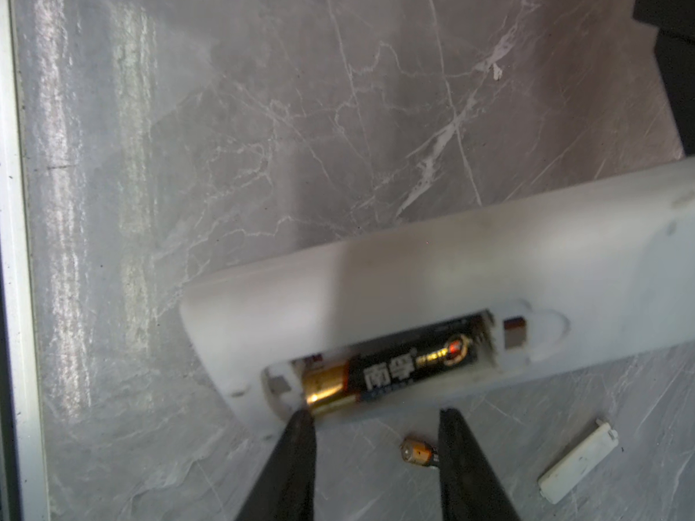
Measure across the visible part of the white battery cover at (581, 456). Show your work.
True span ≈ 6.2 cm
Edges: (543, 497), (611, 427)
Span in the image = √((611 − 543)² + (497 − 427)²) = 98 px
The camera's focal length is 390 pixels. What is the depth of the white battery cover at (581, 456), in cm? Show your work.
Distance = focal length × true span ÷ span in the image = 390 × 6.2 ÷ 98 = 24.7 cm
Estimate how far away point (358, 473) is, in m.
0.206
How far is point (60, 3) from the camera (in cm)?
13.6
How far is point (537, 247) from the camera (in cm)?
7.9
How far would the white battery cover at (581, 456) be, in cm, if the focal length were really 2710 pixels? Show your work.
Distance = focal length × true span ÷ span in the image = 2710 × 6.2 ÷ 98 = 171.4 cm
